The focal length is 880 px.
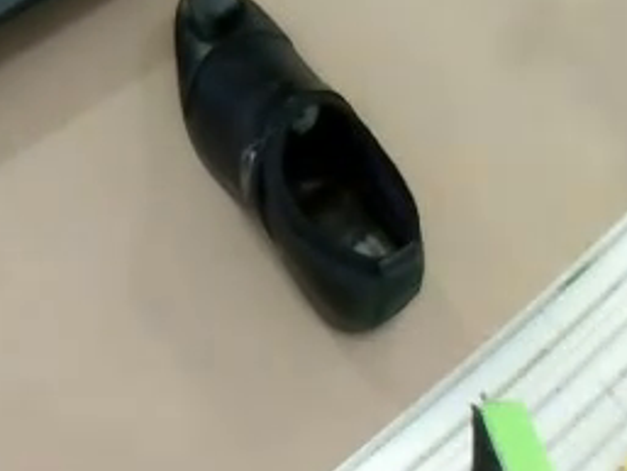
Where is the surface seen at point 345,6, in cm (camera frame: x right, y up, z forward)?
(2.6, 17.1, 65.1)

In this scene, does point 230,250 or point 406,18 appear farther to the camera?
point 406,18

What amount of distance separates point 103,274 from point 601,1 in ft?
1.46

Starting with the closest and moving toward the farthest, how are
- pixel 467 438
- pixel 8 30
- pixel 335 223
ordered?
1. pixel 335 223
2. pixel 8 30
3. pixel 467 438

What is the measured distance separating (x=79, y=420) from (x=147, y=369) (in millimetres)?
54

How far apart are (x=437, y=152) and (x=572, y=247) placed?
0.12m

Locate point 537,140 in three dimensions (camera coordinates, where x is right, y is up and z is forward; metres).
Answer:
(0.164, 0.068, 0.631)

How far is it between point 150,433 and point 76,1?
32.1 cm

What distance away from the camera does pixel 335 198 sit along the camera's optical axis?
548 millimetres

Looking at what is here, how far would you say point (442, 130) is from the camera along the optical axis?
0.63m

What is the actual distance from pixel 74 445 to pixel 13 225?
0.15m

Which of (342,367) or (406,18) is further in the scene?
(406,18)

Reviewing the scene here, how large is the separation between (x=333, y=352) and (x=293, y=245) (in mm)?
90

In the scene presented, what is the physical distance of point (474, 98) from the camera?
0.64 meters

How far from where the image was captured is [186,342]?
0.56m

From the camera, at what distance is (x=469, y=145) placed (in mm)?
624

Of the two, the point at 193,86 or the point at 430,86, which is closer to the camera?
the point at 193,86

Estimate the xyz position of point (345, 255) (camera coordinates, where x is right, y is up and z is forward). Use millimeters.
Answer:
(18, -11, 501)

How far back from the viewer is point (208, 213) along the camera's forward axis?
58.5cm

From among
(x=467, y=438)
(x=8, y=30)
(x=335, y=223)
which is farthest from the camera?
(x=467, y=438)

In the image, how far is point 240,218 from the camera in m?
0.59

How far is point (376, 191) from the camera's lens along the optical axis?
52.8 centimetres

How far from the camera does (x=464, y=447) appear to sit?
690mm
